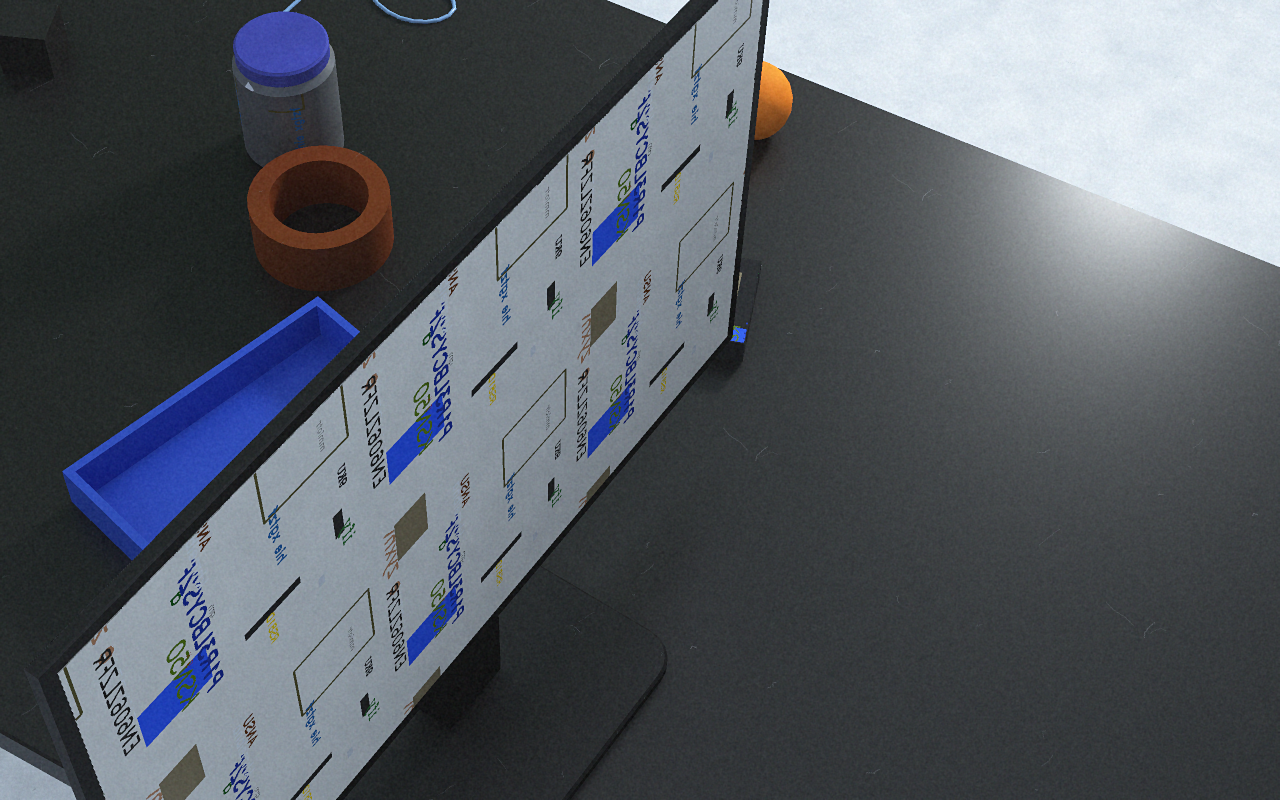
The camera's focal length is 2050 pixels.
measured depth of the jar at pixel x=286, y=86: 5 feet
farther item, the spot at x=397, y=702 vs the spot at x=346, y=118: the spot at x=346, y=118
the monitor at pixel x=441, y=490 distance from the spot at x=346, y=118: 2 feet
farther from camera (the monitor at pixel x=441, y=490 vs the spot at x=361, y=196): the spot at x=361, y=196
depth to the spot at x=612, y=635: 5 feet
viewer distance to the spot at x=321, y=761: 4 feet
